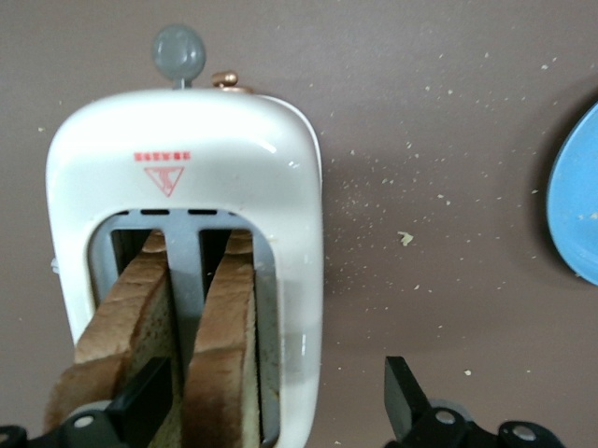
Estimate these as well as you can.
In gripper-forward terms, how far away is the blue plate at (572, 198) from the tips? roughly 15.6cm
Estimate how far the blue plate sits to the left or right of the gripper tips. right: 24.6cm
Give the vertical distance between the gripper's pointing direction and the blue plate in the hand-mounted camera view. up: 7.5cm
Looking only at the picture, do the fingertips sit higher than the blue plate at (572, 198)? no
